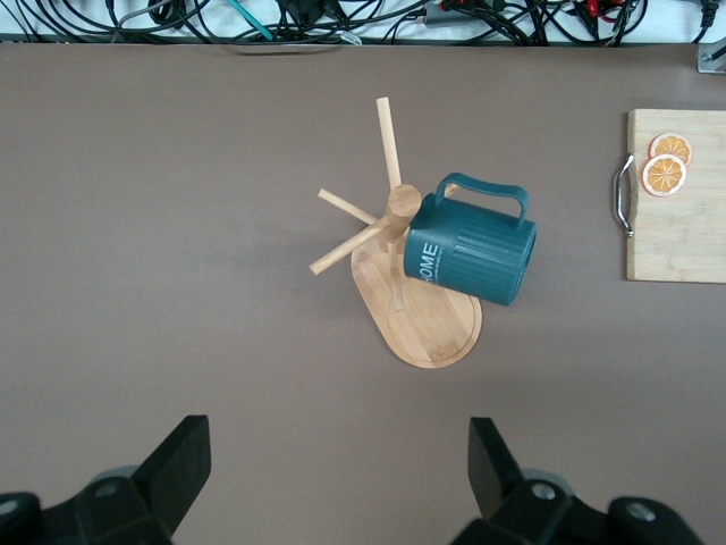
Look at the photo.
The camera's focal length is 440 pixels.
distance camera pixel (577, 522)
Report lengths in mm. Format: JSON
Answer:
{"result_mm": 100}
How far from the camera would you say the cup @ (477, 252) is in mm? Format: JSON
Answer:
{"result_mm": 354}
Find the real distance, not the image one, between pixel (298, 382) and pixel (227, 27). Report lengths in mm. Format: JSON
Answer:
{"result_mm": 512}
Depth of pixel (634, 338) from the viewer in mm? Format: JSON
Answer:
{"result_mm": 610}
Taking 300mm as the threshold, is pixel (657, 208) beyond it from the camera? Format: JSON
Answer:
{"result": true}
